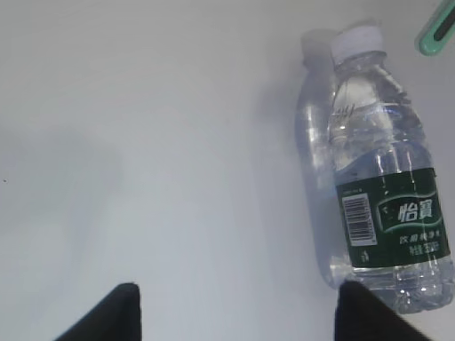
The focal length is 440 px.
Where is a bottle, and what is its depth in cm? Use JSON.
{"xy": [384, 172], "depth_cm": 25.9}
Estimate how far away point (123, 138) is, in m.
0.32
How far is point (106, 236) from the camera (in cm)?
31.3
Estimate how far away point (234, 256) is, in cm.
31.2
